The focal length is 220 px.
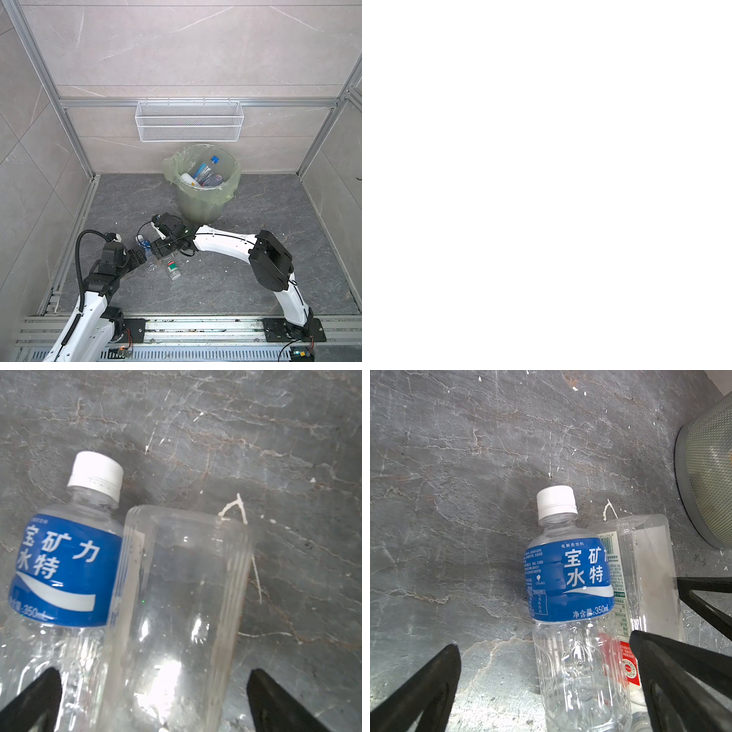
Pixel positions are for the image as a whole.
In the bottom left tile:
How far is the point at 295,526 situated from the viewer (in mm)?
150

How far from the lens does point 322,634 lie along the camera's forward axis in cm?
14.3

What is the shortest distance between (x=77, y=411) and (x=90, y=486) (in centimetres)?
10.0

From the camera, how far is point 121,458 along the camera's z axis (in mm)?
166

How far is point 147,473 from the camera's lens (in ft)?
0.535

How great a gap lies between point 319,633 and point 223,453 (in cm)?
12.5

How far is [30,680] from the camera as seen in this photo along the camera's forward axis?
156 millimetres

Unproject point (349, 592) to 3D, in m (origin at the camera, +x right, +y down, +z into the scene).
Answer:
(0.100, 0.024, 0.144)

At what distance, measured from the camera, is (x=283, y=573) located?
148mm

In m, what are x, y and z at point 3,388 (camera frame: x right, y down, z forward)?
(-0.165, -0.142, 0.184)

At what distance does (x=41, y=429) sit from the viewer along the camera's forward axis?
0.176 m

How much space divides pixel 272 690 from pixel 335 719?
9.4 centimetres

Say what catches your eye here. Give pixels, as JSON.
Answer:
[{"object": "clear bottle", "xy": [181, 595]}]

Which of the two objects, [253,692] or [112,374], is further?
[112,374]

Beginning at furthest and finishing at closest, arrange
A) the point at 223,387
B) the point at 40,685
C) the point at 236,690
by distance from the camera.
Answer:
the point at 223,387 > the point at 236,690 > the point at 40,685

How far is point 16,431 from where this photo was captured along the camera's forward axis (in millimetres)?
178

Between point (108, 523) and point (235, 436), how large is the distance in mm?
108

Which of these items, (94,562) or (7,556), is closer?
(94,562)
